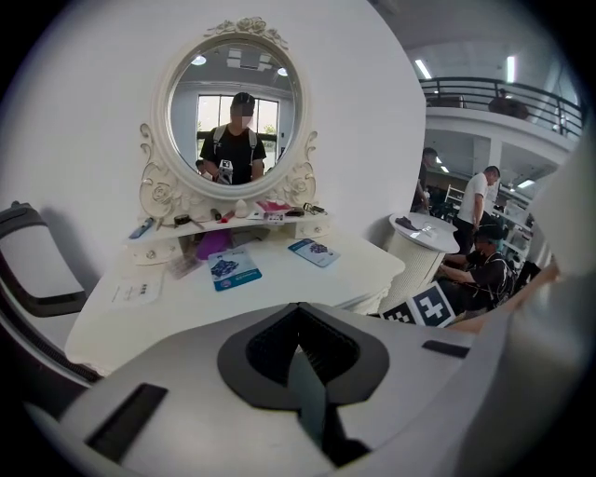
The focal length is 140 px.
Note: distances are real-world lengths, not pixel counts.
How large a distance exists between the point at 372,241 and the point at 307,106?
105.0cm

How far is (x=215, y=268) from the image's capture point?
330 mm

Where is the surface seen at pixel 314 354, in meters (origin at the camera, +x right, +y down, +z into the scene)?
(0.013, 0.085, 0.083)

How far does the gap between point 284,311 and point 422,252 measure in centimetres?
98.8

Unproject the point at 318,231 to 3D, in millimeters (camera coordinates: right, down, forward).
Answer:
(86, -21, 534)

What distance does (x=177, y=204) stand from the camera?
36.9 cm

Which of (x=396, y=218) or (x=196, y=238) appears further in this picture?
(x=396, y=218)

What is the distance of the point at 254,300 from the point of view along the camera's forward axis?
267 millimetres

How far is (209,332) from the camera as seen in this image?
0.061 m

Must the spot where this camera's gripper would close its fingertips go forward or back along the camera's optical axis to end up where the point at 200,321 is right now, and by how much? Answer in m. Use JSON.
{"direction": "forward", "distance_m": 0.093}

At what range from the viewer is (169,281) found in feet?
0.865

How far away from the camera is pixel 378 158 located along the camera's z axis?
0.724m

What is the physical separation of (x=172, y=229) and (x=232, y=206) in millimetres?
206

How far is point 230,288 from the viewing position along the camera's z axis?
0.285m

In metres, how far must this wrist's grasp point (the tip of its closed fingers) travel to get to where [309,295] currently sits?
0.199

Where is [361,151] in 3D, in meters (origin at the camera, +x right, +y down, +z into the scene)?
(0.344, -0.452, 0.637)

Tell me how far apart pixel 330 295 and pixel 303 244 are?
0.226 metres

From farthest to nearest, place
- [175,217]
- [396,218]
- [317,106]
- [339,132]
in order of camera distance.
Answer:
1. [396,218]
2. [339,132]
3. [317,106]
4. [175,217]

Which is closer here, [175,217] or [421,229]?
[175,217]

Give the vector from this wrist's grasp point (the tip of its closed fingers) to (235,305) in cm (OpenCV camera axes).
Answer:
(-13.0, 8.2, 14.0)

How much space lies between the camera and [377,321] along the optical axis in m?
0.071

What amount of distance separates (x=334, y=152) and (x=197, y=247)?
649mm

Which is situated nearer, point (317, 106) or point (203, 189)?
point (203, 189)

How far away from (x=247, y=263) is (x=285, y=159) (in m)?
0.385

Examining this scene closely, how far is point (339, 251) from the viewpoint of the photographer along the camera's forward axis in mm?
471

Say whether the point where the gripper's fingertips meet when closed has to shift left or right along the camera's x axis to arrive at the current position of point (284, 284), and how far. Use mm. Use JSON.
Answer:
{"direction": "left", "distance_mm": 36}

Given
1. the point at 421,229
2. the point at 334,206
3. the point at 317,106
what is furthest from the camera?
the point at 421,229
